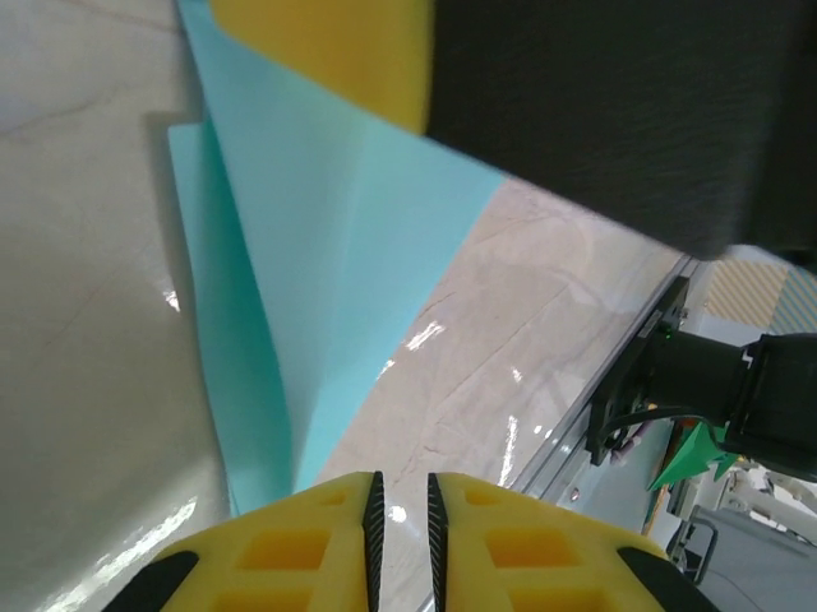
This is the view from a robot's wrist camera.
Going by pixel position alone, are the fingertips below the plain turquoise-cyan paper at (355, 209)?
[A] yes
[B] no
A
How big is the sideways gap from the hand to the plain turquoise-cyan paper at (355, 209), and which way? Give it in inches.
Left by 0.4 in
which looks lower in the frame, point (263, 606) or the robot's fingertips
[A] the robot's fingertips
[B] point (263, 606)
B
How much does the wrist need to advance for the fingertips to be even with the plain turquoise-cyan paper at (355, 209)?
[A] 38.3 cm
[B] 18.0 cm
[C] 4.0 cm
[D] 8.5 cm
C
